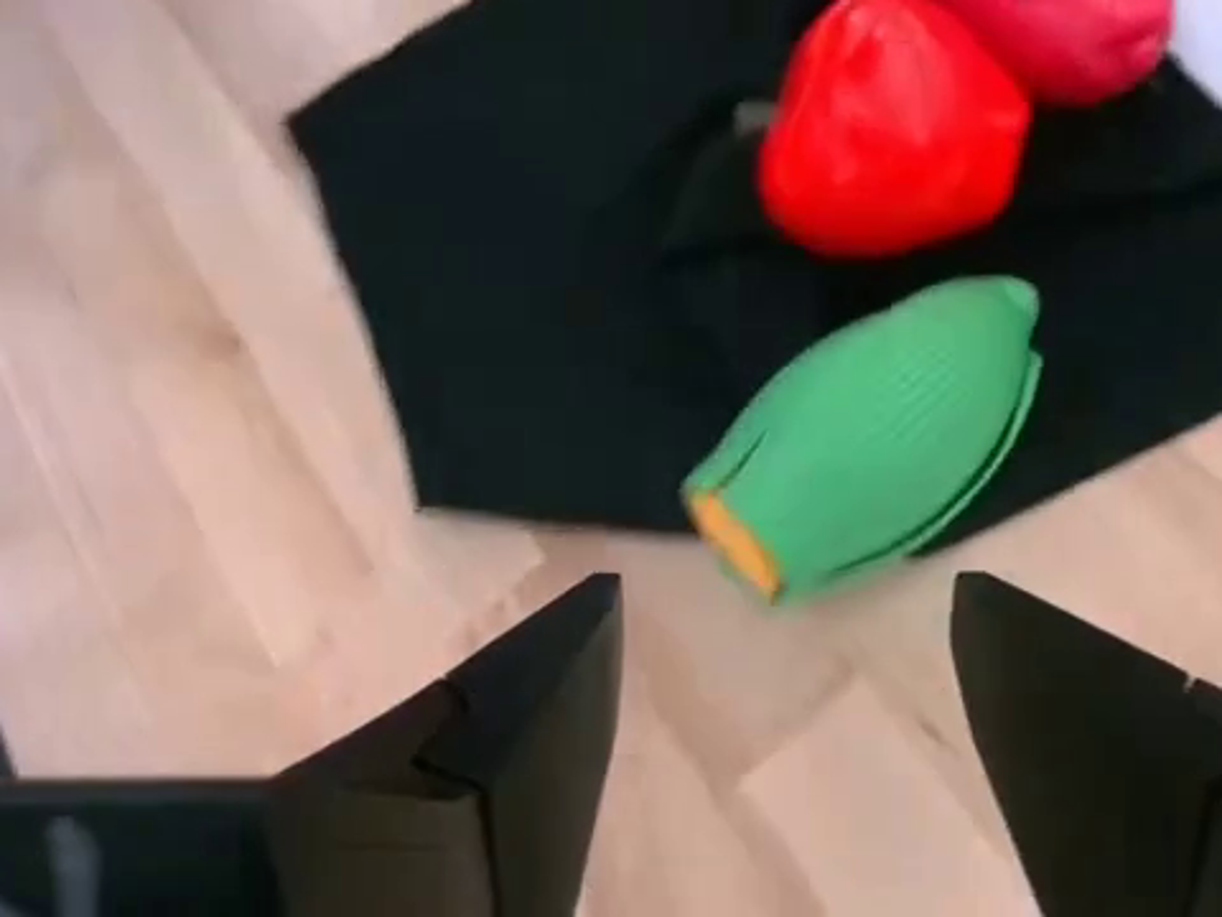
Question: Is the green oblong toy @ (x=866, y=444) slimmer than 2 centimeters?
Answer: No

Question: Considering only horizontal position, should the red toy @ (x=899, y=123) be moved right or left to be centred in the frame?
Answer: Left

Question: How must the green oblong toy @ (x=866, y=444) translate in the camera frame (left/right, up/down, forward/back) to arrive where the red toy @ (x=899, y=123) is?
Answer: Right by 1 centimeter, up by 7 centimeters, forward by 1 centimeter

